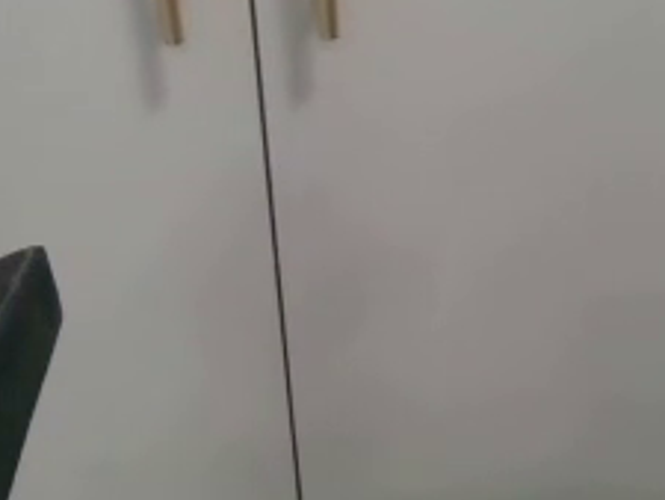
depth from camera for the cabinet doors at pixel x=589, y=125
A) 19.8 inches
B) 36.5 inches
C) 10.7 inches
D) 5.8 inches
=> A
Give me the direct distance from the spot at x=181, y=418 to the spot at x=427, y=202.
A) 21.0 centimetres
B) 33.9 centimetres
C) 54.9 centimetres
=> A
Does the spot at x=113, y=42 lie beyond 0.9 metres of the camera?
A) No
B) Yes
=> A
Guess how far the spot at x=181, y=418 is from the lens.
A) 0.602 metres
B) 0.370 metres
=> A
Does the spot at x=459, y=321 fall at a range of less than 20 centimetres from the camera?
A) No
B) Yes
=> A
